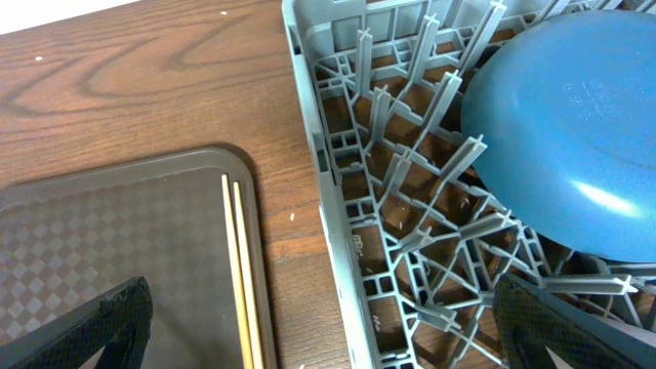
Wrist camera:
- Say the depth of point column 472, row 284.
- Close to 0.270 metres.
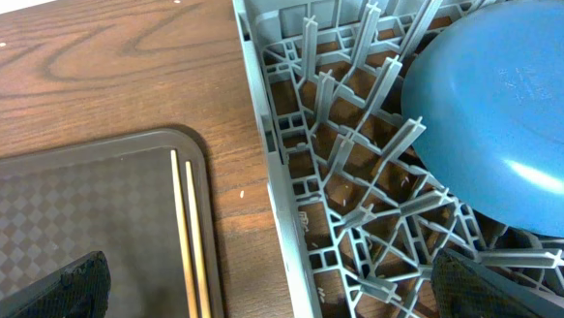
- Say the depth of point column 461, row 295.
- Close to 0.075 metres.
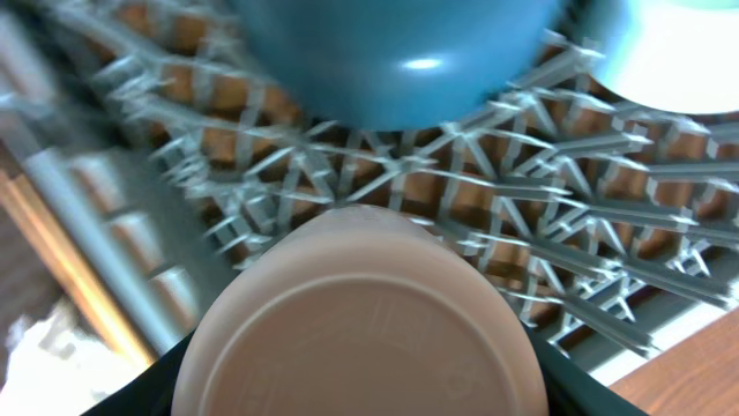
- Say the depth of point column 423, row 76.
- Close to 0.184 metres.
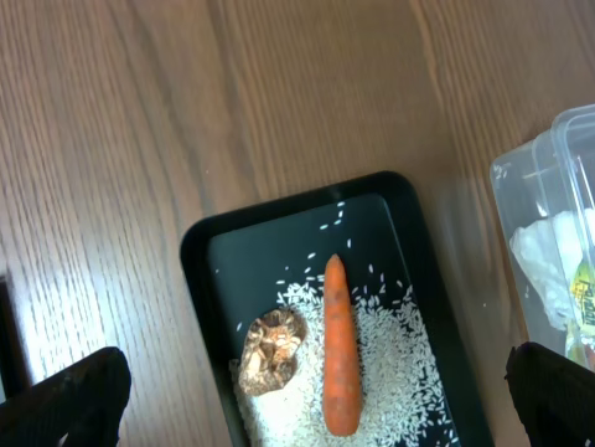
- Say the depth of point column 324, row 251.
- Close to 0.337 metres.
